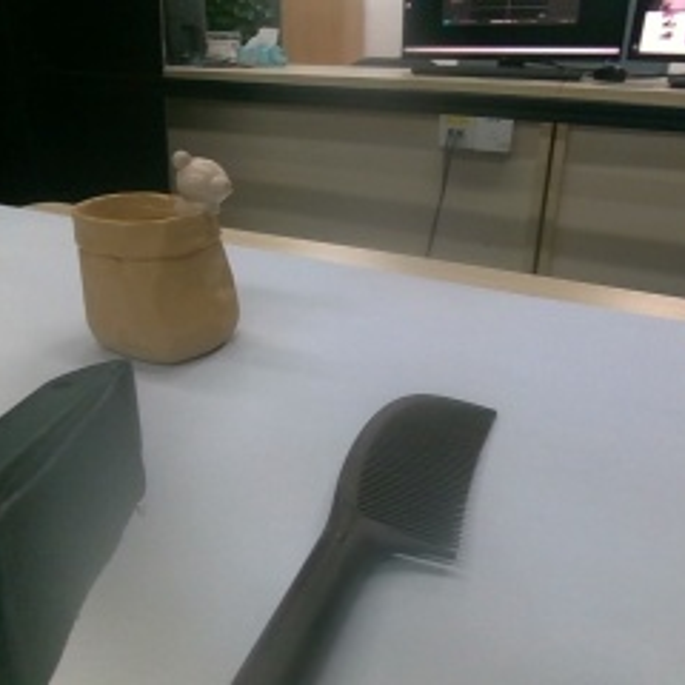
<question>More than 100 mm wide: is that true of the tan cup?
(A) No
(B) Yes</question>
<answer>A</answer>
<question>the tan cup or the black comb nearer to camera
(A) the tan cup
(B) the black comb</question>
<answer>B</answer>
